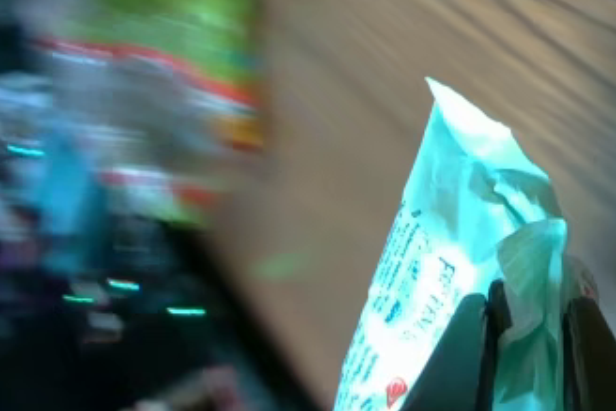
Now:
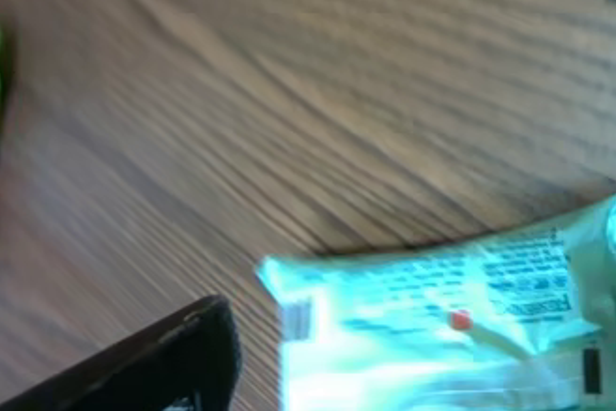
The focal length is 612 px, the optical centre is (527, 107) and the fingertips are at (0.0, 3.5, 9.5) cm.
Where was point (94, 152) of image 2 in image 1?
[328, 66]
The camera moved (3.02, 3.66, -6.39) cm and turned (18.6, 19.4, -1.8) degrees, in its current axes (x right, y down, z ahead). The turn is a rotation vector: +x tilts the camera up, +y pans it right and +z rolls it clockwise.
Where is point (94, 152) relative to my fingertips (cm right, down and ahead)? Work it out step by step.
In image 1: (328, 66)
Lens distortion: small
Without the rotation = (328, 66) rotated by (-18.6, -19.4, 1.8) degrees = (43, 271)
Parallax in y = 271 − 152 = 119 px
Pixels from centre = 271 − 107 = 164 px
Depth = (focal length × move down − pixels from centre × move ahead) / parallax = (612 × 3.66 − 164 × (-6.39)) / 119 = (2239.92 − (-1047.96)) / 119 = 3287.88 / 119 = 27.6 cm
Right of the camera ≈ -19.8 cm
Down from the camera ≈ 2.1 cm
Offset = (right, down, depth) − fingertips = (-19.8, 2.1, 27.6) − (0.0, 3.5, 9.5) = (-19.8, -1.4, 18.1) cm
If I closed now, would that point be between the fingertips? no
